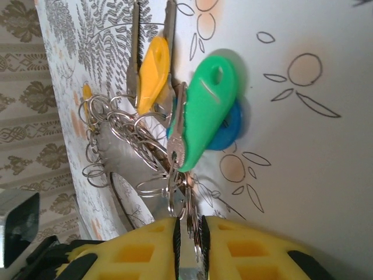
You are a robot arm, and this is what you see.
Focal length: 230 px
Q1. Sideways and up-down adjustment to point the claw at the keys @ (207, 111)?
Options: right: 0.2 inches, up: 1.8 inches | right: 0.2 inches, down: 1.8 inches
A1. right: 0.2 inches, up: 1.8 inches

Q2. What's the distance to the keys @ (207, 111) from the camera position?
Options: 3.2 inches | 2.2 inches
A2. 3.2 inches

